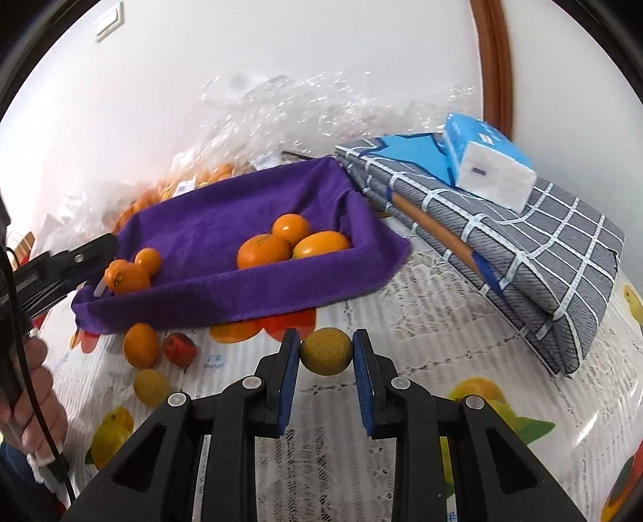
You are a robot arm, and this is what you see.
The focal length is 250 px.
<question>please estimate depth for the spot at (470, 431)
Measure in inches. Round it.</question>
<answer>2 in</answer>
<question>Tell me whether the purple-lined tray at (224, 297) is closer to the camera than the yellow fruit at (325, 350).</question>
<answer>No</answer>
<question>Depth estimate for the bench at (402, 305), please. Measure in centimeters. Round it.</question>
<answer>16 cm</answer>
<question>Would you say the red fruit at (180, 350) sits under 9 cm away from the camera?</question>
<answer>No</answer>
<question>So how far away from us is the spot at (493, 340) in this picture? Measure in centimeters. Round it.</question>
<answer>13 cm</answer>
